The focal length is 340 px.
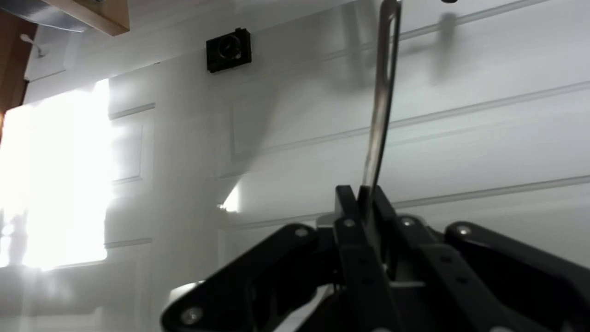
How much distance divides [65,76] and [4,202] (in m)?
0.37

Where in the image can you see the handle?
(381, 105)

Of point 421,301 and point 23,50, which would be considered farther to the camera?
point 23,50

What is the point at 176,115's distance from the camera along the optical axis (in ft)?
2.49

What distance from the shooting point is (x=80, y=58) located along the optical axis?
917 millimetres

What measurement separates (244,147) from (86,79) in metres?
0.53

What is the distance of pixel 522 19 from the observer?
1.876 feet

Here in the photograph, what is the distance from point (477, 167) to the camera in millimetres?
545

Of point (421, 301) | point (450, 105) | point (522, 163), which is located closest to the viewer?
point (421, 301)

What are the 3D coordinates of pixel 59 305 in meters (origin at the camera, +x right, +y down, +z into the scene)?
(-0.532, 0.308, 0.757)

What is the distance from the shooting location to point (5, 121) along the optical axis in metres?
0.96

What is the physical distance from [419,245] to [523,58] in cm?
59.6

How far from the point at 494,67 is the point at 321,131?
1.024 feet

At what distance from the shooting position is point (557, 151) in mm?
515

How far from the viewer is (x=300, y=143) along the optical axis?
0.65 metres

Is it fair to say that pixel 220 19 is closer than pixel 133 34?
Yes

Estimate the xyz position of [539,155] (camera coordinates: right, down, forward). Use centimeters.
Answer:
(37.2, -2.0, 52.2)

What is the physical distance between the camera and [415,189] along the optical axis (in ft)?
1.86
